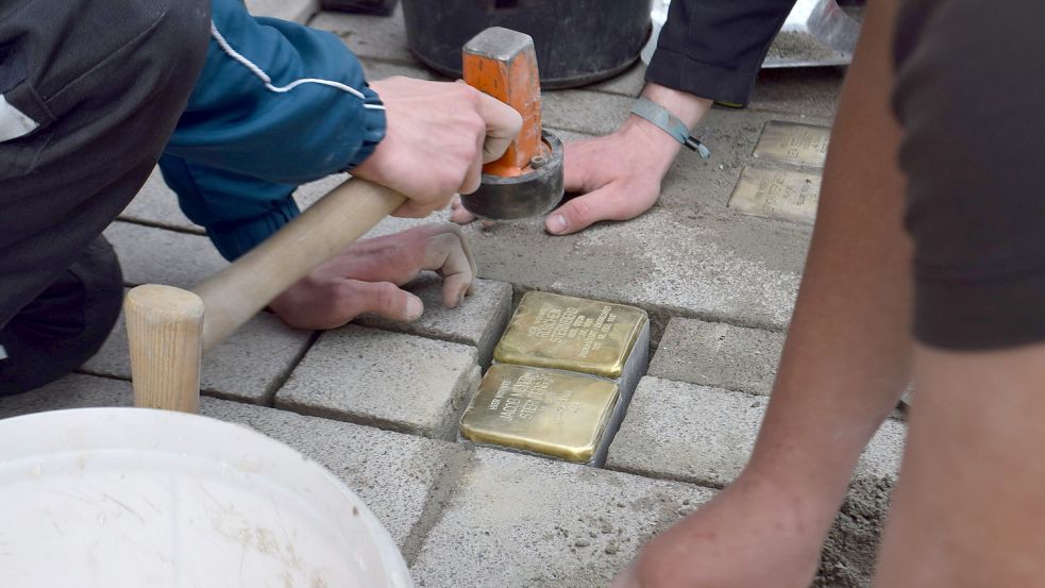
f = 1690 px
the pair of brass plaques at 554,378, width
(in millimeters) It measures about 88 mm.
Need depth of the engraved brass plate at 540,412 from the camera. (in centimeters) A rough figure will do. The camera is 108 cm from the engraved brass plate at 540,412.
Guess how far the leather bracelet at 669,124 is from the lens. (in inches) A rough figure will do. It's about 52 in away.
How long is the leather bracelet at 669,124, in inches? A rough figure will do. Roughly 3 in.
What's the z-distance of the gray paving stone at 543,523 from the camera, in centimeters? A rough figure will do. Somewhere near 100 cm.
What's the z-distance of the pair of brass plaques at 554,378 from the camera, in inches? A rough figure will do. Depth: 44 in.
